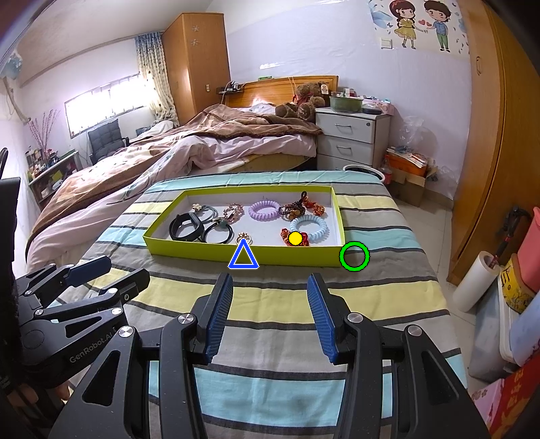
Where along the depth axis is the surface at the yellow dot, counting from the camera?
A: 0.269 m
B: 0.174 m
A
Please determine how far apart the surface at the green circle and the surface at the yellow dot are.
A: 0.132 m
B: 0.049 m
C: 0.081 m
C
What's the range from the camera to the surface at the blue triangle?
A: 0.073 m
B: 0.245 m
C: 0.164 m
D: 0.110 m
B
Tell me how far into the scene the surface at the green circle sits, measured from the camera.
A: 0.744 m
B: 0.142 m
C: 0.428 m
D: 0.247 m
D
